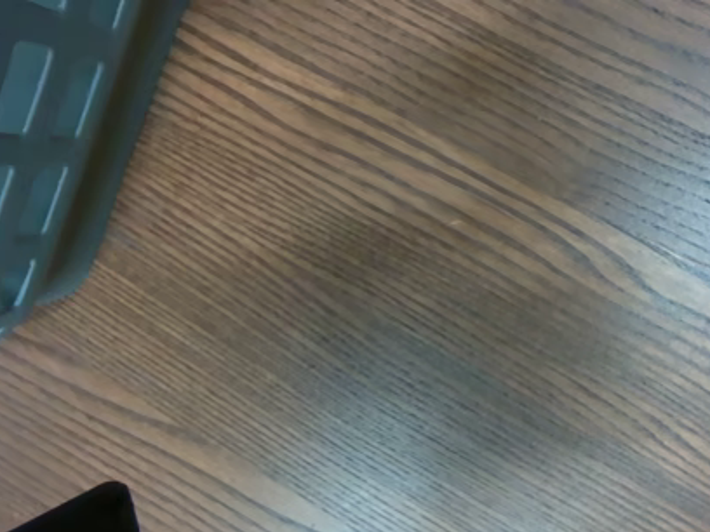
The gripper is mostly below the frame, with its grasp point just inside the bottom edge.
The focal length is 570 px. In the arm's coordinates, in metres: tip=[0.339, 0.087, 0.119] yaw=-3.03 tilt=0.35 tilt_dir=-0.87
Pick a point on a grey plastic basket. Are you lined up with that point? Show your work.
Grey plastic basket: at (14, 216)
Where the gripper would land: (489, 347)
Offset right in the picture ≈ -0.148 m
Offset up in the picture ≈ 0.049 m
Picture right, in the arm's axes = (cos(yaw), sin(yaw)) = (cos(-3.03), sin(-3.03)) = (-0.994, -0.111)
Picture up, in the arm's axes = (-sin(yaw), cos(yaw)) = (0.111, -0.994)
Move = offset right * picture right + offset up * picture up = -0.148 * (-0.994, -0.111) + 0.049 * (0.111, -0.994) = (0.153, -0.032) m
Target = tip + move = (0.339, 0.087) + (0.153, -0.032) = (0.492, 0.055) m
Distance to move = sqrt(0.153^2 + (-0.032)^2) = 0.156 m
Lined up (within 0.02 m)? 0.156 >= 0.02, so no
